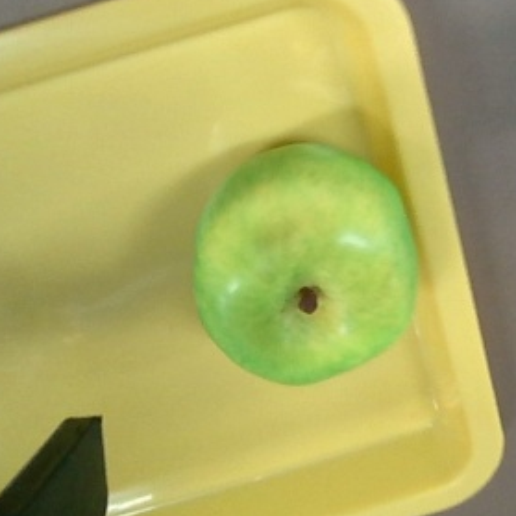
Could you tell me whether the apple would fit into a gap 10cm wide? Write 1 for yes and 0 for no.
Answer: 1
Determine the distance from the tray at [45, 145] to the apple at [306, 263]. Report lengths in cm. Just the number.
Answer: 11.4
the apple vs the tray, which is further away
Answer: tray
